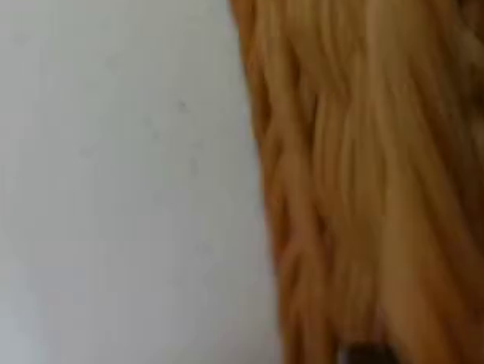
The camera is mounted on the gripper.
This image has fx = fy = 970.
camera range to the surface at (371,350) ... 11cm
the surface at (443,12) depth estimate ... 11cm
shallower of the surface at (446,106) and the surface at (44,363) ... the surface at (446,106)
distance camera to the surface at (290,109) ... 14cm
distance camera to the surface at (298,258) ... 15cm
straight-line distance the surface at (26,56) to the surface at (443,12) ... 6cm
